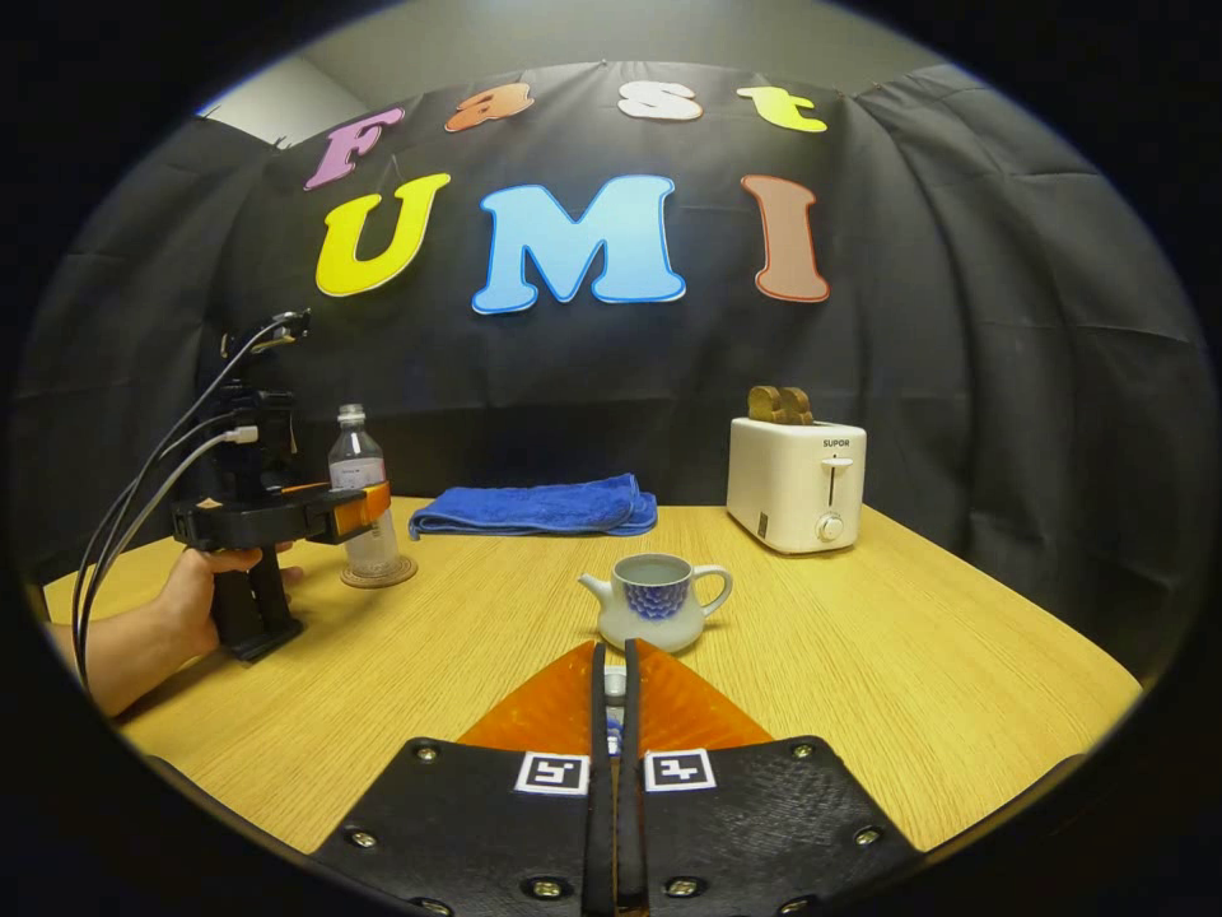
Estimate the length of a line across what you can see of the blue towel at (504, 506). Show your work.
Actual span ≈ 34.9 cm
Opposite edges: (421, 508), (655, 504)
Apparent span = √((655 − 421)² + (508 − 504)²) = 234 px
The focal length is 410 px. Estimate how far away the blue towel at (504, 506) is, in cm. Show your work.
Depth = focal length × actual span / apparent span = 410 × 34.9 / 234 = 61.1 cm
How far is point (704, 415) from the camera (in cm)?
64.0
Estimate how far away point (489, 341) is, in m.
0.628
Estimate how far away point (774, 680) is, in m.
0.223
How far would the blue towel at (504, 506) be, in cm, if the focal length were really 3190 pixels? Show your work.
Depth = focal length × actual span / apparent span = 3190 × 34.9 / 234 = 475.8 cm
